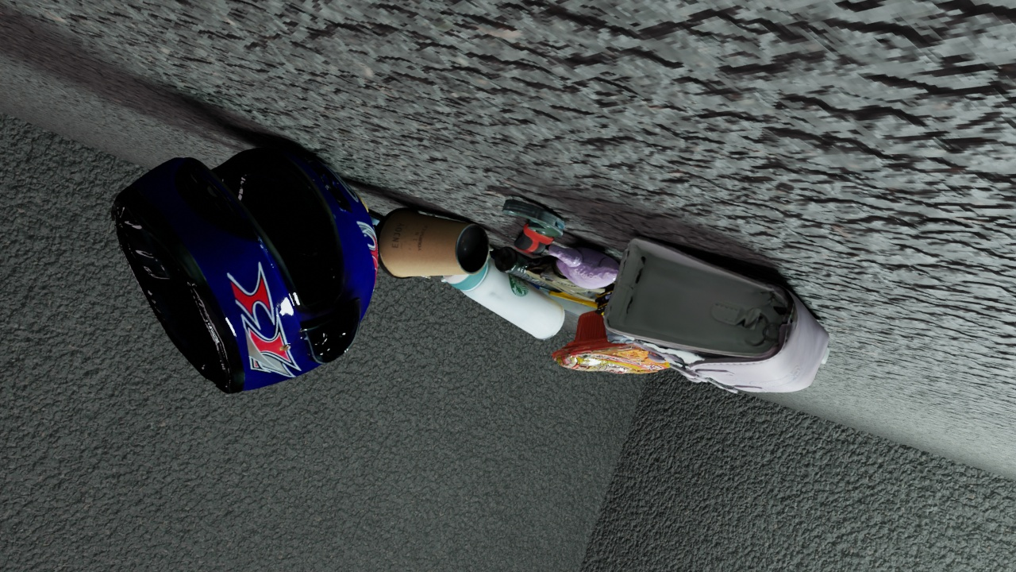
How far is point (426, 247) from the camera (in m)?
0.858
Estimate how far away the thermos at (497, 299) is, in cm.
106.9
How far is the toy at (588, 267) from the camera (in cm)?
74.2
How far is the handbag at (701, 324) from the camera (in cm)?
62.9
